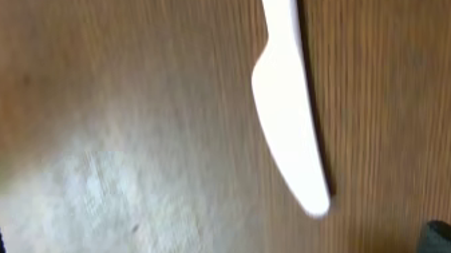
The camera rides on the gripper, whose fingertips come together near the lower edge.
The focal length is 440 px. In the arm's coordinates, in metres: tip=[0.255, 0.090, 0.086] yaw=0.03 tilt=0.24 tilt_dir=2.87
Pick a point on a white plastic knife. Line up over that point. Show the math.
White plastic knife: pixel (276, 59)
Spot straight below the gripper: (264, 89)
Error right in the picture ≈ 0.004 m
Error up in the picture ≈ 0.013 m
Picture right, in the arm's axes = (cos(yaw), sin(yaw)) = (cos(0.03), sin(0.03)) = (1.000, 0.030)
Picture up, in the arm's axes = (-sin(yaw), cos(yaw)) = (-0.030, 1.000)
Move = error right × picture right + error up × picture up = 0.004 × (1.000, 0.030) + 0.013 × (-0.030, 1.000) = (0.004, 0.013) m
Goal = tip + move = (0.255, 0.090) + (0.004, 0.013) = (0.259, 0.103) m
Length of the move = √(0.004² + 0.013²) = 0.014 m
Already lined up (within 0.02 m)? 0.014 < 0.02, so yes
